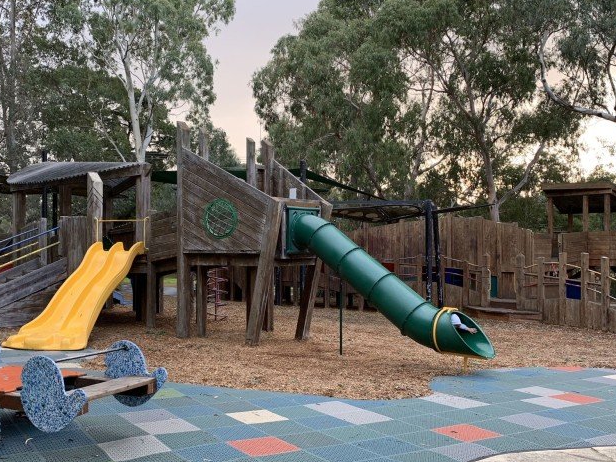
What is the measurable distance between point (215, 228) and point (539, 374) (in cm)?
582

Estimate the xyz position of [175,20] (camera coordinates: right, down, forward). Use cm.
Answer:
(-631, -1001, 3169)

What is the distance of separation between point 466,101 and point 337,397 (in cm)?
2695

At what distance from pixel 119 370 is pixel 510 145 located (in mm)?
29779

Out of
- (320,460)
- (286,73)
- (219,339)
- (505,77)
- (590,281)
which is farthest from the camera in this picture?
(286,73)

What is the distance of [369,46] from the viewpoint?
2960 cm

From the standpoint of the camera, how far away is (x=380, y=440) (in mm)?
5645

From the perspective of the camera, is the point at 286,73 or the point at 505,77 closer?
the point at 505,77

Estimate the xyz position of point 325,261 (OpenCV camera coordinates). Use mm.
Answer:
(282, 499, 10871)

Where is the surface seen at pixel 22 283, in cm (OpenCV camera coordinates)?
(-560, 103, 1282)

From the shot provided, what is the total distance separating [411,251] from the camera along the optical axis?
63.1 ft

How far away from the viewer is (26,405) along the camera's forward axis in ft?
15.3

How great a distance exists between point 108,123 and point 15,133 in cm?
496

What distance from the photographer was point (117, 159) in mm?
35527

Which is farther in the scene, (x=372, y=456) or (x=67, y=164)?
(x=67, y=164)

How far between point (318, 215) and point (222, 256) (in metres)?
1.88

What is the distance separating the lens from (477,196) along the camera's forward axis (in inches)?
1415

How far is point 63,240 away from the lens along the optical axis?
13377 millimetres

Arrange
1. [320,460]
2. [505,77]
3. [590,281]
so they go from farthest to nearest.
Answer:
[505,77] > [590,281] > [320,460]

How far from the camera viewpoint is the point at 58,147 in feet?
105

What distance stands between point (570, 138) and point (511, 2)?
9853 mm

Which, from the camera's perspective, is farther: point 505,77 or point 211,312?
point 505,77

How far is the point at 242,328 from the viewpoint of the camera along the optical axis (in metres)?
13.9
